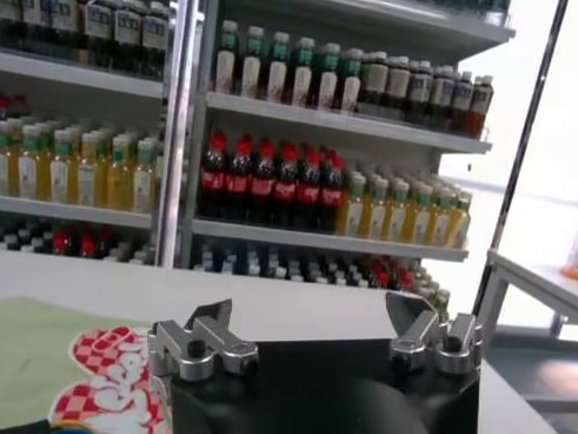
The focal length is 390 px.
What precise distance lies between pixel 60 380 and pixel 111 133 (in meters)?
0.973

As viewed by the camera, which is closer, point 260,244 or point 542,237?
point 260,244

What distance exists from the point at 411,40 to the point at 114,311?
132.5 cm

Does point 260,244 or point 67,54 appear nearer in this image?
point 67,54

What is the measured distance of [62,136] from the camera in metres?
1.060

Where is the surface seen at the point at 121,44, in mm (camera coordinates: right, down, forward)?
(-444, -458, 1053)

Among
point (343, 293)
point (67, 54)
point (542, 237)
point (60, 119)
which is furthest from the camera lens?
point (542, 237)

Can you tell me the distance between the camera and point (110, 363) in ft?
1.157

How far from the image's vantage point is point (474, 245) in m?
1.843

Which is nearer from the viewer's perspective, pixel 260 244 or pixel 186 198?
pixel 186 198

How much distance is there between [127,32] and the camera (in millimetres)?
1046

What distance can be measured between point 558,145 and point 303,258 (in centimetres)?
145.1

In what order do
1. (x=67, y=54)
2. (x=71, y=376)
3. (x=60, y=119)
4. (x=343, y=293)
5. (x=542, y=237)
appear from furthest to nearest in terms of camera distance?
(x=542, y=237)
(x=60, y=119)
(x=67, y=54)
(x=343, y=293)
(x=71, y=376)

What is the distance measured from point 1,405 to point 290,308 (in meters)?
0.325

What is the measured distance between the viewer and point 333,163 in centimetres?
118.2

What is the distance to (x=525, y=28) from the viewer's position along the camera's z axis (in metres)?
1.614

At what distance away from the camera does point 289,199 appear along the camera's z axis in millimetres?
1165

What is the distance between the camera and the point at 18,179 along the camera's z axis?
1070mm

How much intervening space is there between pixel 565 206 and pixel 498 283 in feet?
4.140

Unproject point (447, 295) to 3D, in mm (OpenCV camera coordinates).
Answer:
(534, 263, 1286)

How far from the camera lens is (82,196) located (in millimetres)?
1091

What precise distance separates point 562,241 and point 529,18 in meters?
1.146

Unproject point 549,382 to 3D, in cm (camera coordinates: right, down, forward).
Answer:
(128.2, 81.4, 185.3)
